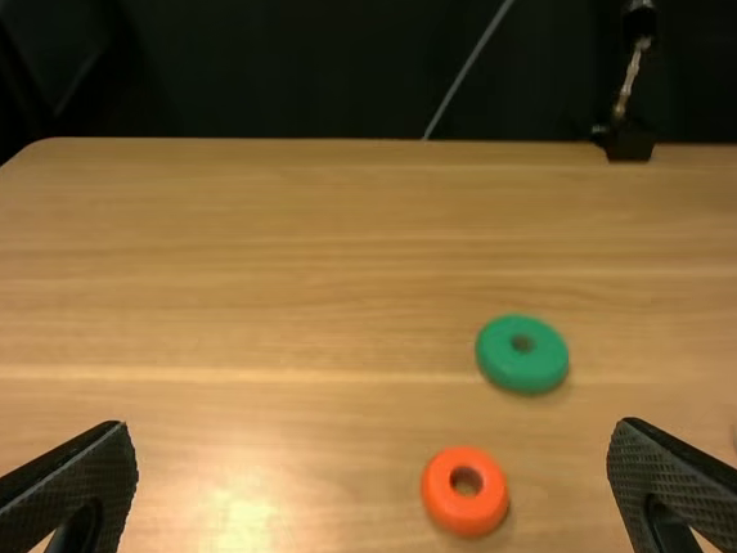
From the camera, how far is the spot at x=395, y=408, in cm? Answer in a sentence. From the lens, the spot at x=395, y=408 is about 30.4 cm away.
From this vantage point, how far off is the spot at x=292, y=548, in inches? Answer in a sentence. The spot at x=292, y=548 is at a depth of 9.5 in.
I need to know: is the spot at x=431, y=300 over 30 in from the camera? no
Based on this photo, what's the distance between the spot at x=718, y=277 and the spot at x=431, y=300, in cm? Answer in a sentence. Measured in 3D, the distance from the spot at x=718, y=277 to the spot at x=431, y=300 is 23.7 cm.
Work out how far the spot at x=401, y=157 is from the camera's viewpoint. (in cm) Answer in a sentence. The range from the camera to the spot at x=401, y=157 is 55.7 cm.
